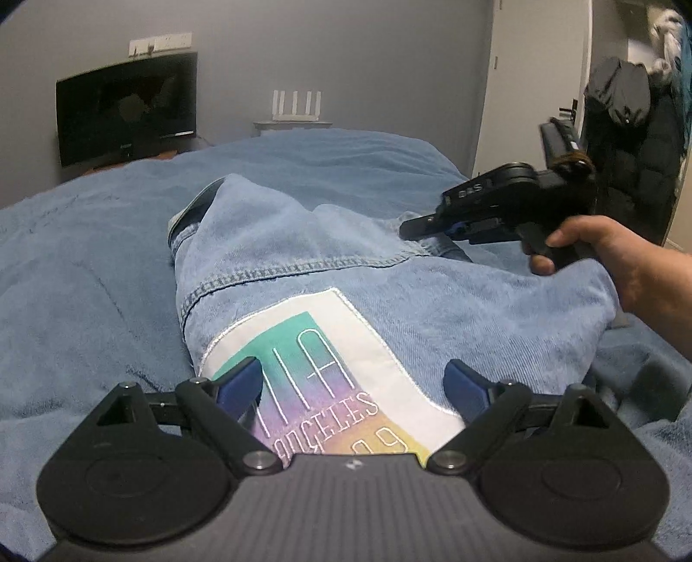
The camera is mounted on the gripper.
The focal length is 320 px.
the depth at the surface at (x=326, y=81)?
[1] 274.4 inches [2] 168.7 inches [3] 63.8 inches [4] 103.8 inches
3

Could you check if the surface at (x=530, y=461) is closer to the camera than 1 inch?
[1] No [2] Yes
1

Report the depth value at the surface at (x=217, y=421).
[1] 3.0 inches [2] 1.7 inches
1

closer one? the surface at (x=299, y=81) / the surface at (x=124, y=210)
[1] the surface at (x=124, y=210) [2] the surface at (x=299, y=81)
1

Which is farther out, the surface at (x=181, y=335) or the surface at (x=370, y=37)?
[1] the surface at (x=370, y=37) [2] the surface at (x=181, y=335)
1

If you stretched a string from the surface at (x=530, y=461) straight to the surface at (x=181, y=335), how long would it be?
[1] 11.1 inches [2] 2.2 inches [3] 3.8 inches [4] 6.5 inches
1

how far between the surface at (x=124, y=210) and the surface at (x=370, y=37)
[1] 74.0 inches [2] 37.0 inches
1

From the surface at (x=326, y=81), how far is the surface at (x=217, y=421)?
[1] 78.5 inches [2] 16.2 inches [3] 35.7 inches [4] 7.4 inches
1

